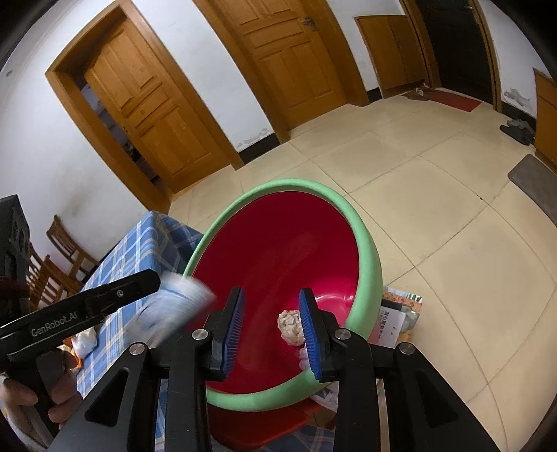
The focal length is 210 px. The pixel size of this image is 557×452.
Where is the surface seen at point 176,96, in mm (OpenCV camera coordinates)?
(-829, -1204, 1404)

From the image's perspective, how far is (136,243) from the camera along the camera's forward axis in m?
0.35

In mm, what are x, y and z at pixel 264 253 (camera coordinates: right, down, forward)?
(-15, 25, 338)

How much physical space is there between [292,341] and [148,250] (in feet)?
0.96

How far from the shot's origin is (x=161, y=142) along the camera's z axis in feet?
5.65

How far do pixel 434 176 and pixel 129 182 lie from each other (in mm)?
2202

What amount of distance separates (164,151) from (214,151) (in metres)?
0.52

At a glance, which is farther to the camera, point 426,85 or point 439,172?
point 426,85

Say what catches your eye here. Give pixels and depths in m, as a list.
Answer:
- crumpled wad (290,327): 0.369 m

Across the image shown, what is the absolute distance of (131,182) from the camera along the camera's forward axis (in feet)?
5.13

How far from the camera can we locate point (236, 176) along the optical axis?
5.595 feet

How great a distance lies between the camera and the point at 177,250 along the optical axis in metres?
0.46

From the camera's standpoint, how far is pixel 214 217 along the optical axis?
143.0cm

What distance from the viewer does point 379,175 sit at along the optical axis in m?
0.98

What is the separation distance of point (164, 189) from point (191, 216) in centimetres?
88.6

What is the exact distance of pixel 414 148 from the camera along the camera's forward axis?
98.3 centimetres

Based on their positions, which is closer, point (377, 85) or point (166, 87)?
point (166, 87)

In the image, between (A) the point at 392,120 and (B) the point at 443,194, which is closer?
(B) the point at 443,194
